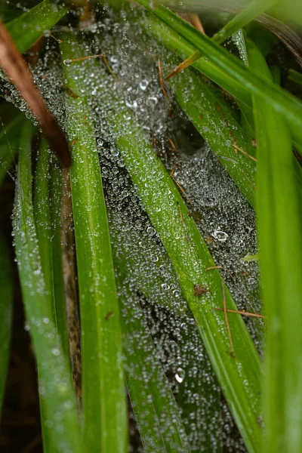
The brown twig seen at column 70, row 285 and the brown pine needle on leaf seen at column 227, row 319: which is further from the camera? The brown twig.
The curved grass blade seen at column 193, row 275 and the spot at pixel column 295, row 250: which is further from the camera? The curved grass blade seen at column 193, row 275.
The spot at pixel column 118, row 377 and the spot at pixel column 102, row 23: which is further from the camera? The spot at pixel column 102, row 23.
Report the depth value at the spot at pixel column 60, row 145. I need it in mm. 166 mm.
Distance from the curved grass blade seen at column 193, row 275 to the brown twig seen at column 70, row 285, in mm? 58 mm.
